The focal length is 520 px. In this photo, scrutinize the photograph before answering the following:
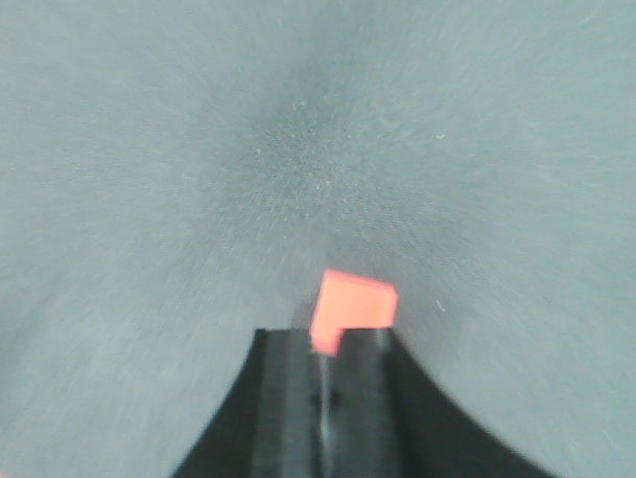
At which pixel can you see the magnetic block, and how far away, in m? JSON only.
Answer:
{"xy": [358, 305], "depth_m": 0.249}

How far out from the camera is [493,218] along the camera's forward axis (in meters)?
0.280

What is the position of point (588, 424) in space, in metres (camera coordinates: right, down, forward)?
(0.131, 0.089, 0.255)

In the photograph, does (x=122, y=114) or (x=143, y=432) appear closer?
(x=143, y=432)

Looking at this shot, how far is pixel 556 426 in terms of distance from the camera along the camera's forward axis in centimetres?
25.7

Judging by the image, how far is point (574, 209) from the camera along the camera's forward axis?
276 millimetres

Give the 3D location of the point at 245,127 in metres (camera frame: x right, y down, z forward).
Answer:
(-0.043, -0.068, 0.310)

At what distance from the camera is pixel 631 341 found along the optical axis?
260 millimetres

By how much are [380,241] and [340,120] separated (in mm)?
76

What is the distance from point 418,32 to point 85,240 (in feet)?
0.768

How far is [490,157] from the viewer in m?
0.287

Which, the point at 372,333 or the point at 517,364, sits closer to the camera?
the point at 372,333

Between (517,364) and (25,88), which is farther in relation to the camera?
(25,88)

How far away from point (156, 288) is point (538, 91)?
24.4cm

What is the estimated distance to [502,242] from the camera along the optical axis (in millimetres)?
277

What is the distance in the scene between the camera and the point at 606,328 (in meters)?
0.262

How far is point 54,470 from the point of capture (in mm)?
285

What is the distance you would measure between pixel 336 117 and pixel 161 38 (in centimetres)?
12.8
